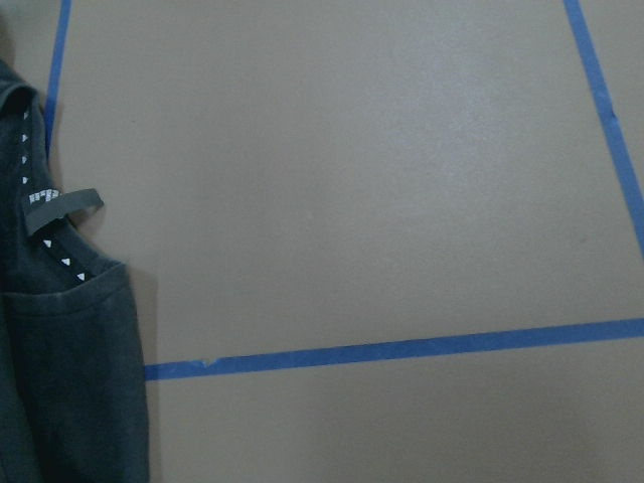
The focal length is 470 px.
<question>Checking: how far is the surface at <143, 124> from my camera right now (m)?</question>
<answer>0.352 m</answer>
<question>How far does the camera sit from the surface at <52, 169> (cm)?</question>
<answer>35.4 cm</answer>
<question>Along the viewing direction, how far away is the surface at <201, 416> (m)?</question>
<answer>0.274 m</answer>
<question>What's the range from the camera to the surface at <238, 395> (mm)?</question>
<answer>274 mm</answer>
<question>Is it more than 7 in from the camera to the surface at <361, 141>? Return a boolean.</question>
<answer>true</answer>
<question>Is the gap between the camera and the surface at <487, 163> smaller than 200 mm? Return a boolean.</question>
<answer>false</answer>
